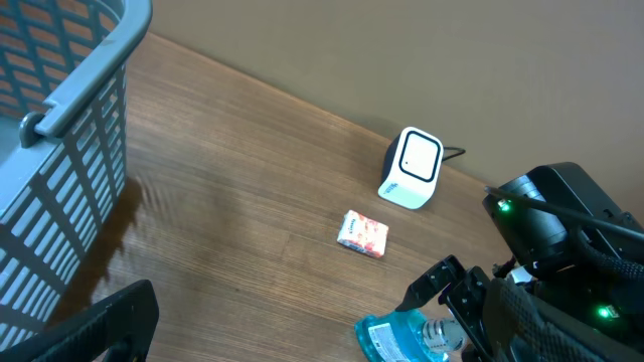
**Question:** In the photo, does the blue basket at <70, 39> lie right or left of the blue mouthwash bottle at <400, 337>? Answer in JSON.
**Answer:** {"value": "left"}

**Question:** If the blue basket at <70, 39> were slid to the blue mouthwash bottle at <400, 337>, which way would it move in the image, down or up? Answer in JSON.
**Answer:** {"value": "down"}

